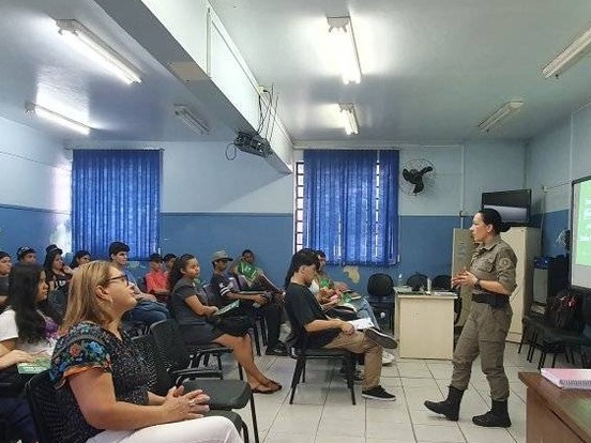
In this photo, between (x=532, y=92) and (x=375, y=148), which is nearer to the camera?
(x=532, y=92)

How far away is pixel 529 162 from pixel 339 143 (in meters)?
3.02

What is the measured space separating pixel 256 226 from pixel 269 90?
3259 millimetres

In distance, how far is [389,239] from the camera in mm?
7916

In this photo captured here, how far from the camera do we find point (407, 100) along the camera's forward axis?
225 inches

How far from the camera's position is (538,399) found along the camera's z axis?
221 centimetres

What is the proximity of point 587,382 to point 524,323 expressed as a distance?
4.42 meters

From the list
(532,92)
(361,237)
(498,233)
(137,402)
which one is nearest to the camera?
(137,402)

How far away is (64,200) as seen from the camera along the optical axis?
325 inches

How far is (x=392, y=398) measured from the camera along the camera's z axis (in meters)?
4.11

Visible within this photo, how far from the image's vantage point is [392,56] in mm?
4378

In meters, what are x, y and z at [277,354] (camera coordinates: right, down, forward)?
(-0.22, 1.65, 5.84)

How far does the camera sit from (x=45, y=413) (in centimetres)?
169

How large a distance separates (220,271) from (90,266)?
15.3 feet

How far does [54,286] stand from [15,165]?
259 cm

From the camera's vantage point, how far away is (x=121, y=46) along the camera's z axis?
165 inches

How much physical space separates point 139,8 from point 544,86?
14.4 ft

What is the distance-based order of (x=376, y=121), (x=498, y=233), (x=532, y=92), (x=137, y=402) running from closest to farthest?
(x=137, y=402)
(x=498, y=233)
(x=532, y=92)
(x=376, y=121)

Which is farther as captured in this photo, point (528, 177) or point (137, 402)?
point (528, 177)

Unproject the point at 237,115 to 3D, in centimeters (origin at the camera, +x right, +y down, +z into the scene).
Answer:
(-53, -96, 442)

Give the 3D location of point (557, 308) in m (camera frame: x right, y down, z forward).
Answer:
(2.90, 0.98, 5.31)

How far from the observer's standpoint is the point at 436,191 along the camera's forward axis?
314 inches

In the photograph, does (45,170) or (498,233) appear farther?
(45,170)
